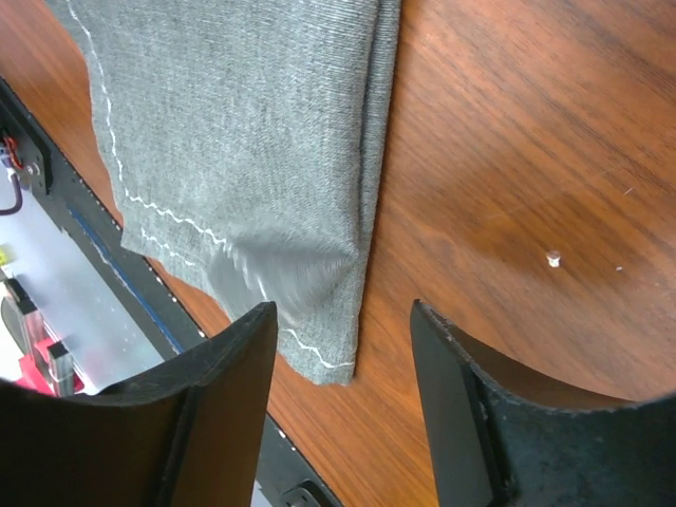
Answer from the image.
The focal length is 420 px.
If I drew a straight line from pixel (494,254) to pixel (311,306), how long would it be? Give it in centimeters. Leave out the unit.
10.6

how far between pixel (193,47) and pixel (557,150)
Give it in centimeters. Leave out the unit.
19.7

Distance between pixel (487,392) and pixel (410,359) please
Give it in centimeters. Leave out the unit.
15.5

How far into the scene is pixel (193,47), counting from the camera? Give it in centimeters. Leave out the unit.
22.9

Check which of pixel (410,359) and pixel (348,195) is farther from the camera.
pixel (410,359)

